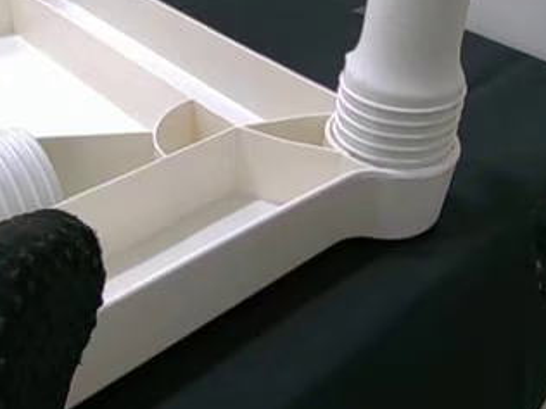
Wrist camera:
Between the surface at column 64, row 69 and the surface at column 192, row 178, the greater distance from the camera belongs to the surface at column 64, row 69.
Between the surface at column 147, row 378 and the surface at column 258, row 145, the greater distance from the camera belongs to the surface at column 258, row 145.
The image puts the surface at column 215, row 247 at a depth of 23 cm.
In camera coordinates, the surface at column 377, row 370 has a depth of 26 cm.
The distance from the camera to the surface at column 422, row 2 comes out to 24 cm.
